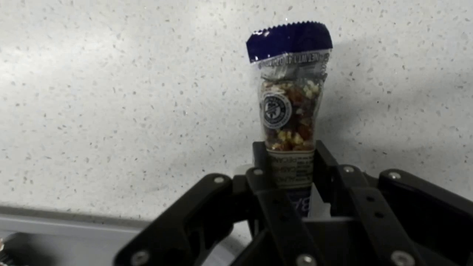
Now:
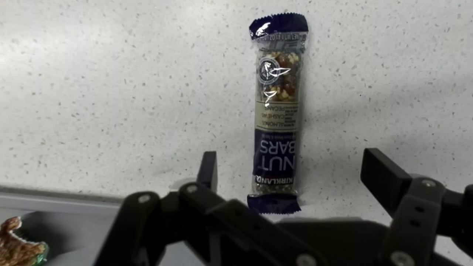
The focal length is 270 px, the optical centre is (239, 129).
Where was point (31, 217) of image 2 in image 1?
[16, 238]
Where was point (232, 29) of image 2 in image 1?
[231, 29]
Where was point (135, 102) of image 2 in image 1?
[125, 113]
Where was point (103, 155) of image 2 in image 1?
[92, 170]
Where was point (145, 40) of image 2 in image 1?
[134, 45]
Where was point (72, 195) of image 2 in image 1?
[60, 214]
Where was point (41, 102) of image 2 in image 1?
[25, 113]
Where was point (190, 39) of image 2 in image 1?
[184, 42]
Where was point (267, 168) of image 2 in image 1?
hidden
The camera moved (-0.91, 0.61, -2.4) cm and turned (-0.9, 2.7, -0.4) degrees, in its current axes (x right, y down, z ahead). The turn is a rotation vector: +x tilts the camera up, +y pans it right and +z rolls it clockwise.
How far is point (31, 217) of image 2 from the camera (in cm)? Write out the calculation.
Match in image 1: (16, 238)
Lens distortion: small
Without the rotation = (16, 238) rotated by (0.9, -2.7, 0.4) degrees = (-6, 236)
Shift in x = -6 - 31 = -37 px
Pixels from centre = -6 - 239 = -245 px
Depth = (focal length * move right - pixels from centre * move ahead) / shift = (270 * (-0.91) - (-245) * (-2.4)) / (-37) = (-245.7 - 588) / (-37) = -833.7 / (-37) = 22.5 cm
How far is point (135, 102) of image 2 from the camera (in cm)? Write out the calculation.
Match in image 1: (125, 113)
Lens distortion: small
Without the rotation = (125, 113) rotated by (0.9, -2.7, 0.4) degrees = (110, 107)
Shift in x = 110 - 135 = -25 px
Pixels from centre = 110 - 239 = -129 px
Depth = (focal length * move right - pixels from centre * move ahead) / shift = (270 * (-0.91) - (-129) * (-2.4)) / (-25) = (-245.7 - 309.6) / (-25) = -555.3 / (-25) = 22.2 cm
